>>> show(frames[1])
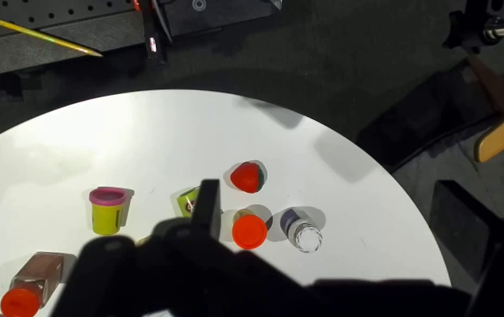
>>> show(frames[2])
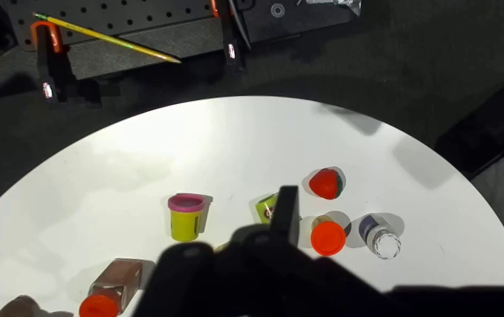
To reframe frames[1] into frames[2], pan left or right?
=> left
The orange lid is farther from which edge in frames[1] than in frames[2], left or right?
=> right
